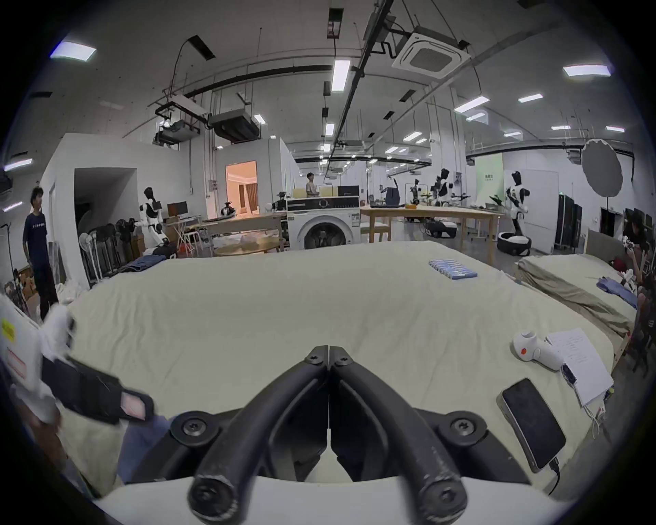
<question>What distance is pixel 451,234 from the camera at?</question>
<answer>363.9 centimeters</answer>
<question>depth from camera for pixel 342,260</question>
<answer>81.7 centimeters</answer>
<question>Camera-to-pixel 392,288 range?</question>
<answer>54.9 centimeters</answer>
<question>depth of pixel 260,353</question>
<answer>33.0 centimeters</answer>
<question>camera to pixel 456,200 distance pls</question>
<answer>356.4 centimeters</answer>
<question>Tell me if pixel 343,300 is farther away than pixel 272,206. True or false?</question>
<answer>false</answer>
<question>Determine the distance from pixel 260,353 to pixel 456,200.</question>
<answer>465.8 centimeters</answer>
